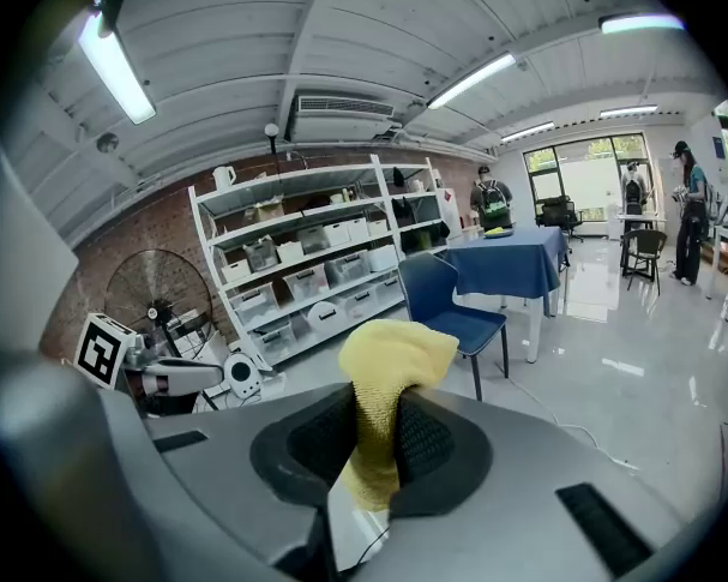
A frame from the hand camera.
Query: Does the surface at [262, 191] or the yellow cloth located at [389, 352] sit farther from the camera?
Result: surface at [262, 191]
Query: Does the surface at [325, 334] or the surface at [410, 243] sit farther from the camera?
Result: surface at [410, 243]
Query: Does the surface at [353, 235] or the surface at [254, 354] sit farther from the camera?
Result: surface at [353, 235]
